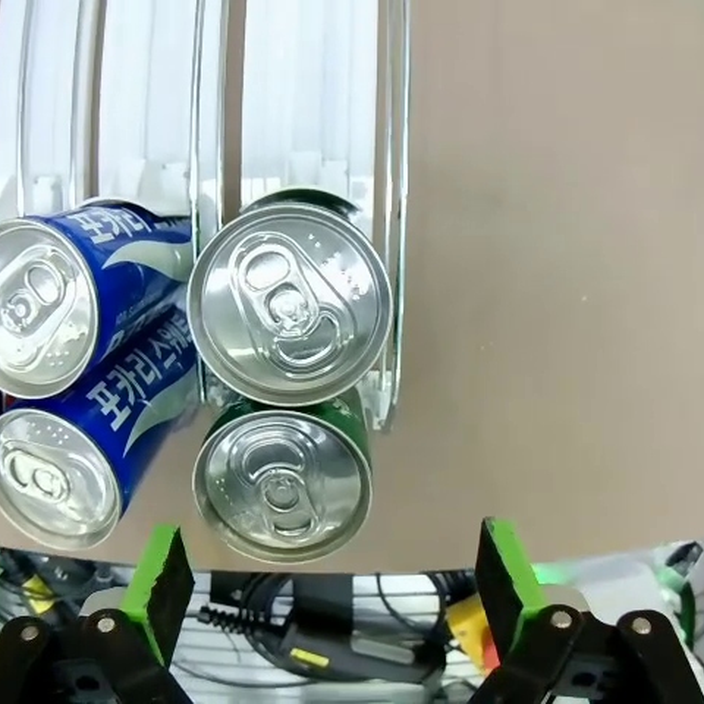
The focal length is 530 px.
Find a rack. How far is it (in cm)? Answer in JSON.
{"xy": [128, 128], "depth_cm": 23.4}
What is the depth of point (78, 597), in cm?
49.6
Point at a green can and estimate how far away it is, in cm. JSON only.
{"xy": [280, 473], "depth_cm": 14.4}
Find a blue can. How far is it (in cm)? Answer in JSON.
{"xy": [56, 289], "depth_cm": 12.8}
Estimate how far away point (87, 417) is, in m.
0.14
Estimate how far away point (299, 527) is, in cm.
15.2
